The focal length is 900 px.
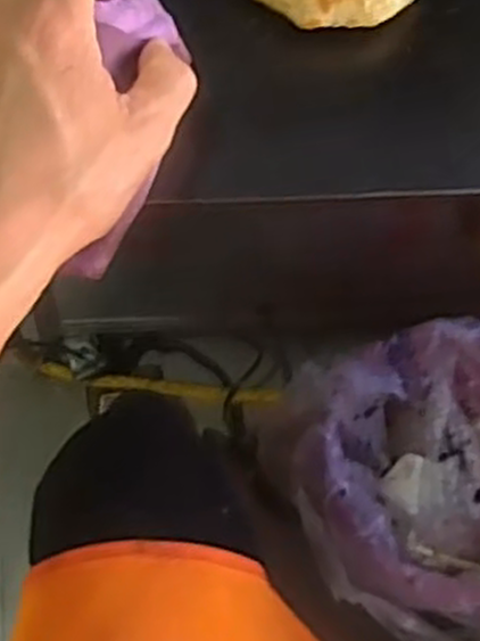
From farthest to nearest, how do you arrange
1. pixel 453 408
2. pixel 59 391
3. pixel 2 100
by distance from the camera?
pixel 59 391 → pixel 453 408 → pixel 2 100

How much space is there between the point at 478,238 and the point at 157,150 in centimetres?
61.5

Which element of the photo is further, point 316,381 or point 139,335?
point 139,335

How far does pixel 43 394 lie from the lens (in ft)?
3.35

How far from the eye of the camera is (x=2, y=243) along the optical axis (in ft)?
1.02

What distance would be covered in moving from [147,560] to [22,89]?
0.949 feet

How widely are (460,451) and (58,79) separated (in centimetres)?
67.6

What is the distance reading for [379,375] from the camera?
881 millimetres

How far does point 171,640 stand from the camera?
49.8 cm

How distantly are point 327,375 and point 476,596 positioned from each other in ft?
0.73

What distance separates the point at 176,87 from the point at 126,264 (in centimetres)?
62.8

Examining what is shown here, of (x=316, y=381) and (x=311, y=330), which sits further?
(x=311, y=330)

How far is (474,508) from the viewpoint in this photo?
34.42 inches

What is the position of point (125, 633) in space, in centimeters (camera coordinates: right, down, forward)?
(-6.1, 16.2, 48.9)

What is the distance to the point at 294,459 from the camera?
0.89 metres

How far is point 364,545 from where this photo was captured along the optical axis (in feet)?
2.69

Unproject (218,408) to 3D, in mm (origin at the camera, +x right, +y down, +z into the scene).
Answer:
(-26, 99, 1060)

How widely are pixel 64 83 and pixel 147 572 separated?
29.0cm

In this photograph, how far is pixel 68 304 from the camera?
965mm

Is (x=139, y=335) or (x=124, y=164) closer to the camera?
(x=124, y=164)

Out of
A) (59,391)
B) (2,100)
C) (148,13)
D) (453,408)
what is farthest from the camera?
(59,391)

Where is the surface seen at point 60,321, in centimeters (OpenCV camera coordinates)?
(-19.5, 0.1, 97.1)

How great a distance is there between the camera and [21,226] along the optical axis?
0.31 meters
